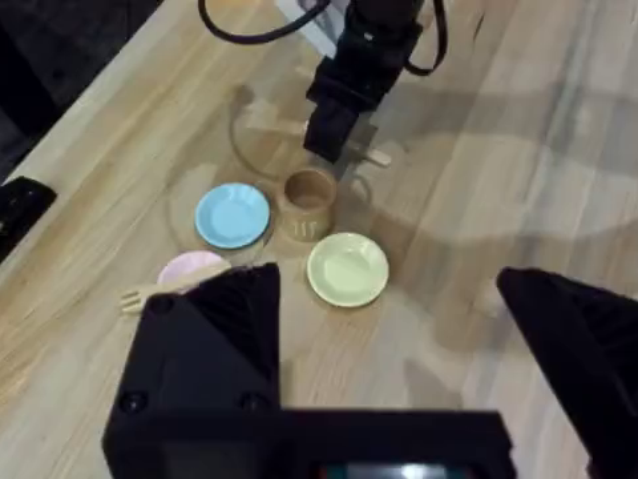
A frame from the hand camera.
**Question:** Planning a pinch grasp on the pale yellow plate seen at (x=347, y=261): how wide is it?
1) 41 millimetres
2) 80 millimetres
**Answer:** 2) 80 millimetres

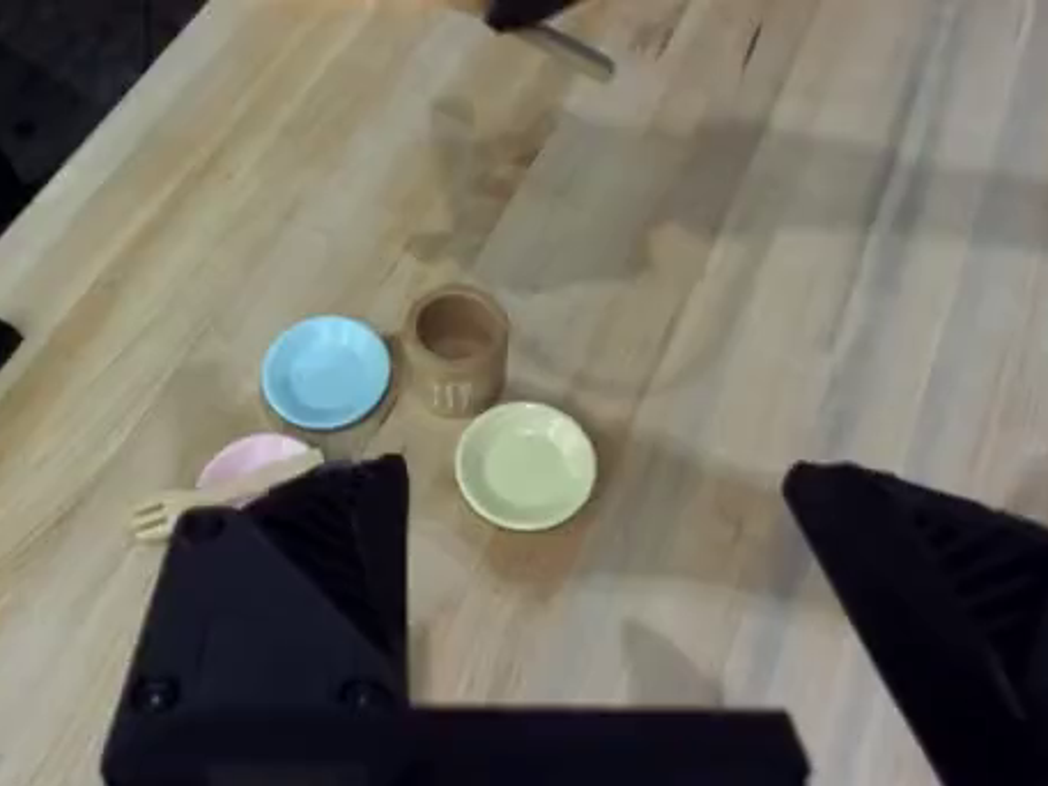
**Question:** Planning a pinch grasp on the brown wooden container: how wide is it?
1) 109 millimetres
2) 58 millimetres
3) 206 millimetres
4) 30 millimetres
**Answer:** 2) 58 millimetres

